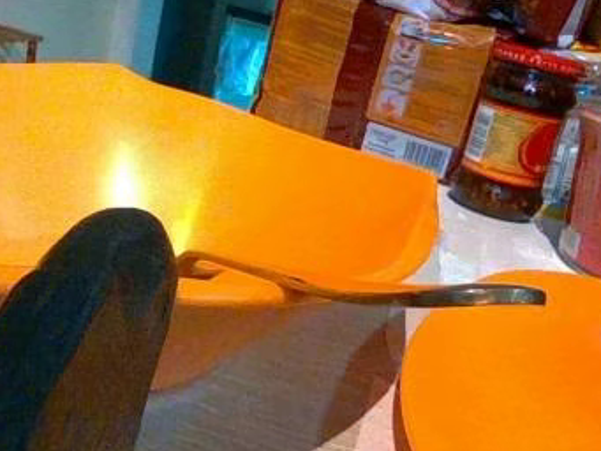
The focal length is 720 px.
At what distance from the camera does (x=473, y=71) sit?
486 mm

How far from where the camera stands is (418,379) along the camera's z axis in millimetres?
203

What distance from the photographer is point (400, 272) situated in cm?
16.3

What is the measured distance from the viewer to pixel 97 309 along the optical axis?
7.5 centimetres

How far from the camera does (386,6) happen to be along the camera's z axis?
0.499 metres

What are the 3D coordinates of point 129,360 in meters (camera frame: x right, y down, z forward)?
(-0.020, 0.015, 0.084)

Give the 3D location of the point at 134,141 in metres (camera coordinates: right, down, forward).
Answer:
(-0.063, -0.032, 0.278)

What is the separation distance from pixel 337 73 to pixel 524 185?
159 mm

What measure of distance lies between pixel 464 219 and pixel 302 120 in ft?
0.518

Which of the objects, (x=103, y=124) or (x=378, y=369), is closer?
(x=378, y=369)

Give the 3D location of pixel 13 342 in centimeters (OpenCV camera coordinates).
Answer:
(-2.6, 1.1, 6.8)

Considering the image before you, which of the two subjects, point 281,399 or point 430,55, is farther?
point 430,55

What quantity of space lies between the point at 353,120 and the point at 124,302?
454 mm

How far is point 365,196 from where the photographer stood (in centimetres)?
24.1

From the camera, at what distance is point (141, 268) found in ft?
0.294

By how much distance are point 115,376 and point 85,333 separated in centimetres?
1.0

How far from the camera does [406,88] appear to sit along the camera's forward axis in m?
0.505

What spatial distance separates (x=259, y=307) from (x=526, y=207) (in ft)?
1.208

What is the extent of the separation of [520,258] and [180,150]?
213mm

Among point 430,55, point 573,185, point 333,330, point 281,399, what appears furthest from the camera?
point 430,55

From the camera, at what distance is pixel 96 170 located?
0.879 ft

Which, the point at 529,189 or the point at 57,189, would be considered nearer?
the point at 57,189

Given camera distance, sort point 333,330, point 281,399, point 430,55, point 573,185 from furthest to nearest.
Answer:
point 430,55 → point 573,185 → point 333,330 → point 281,399
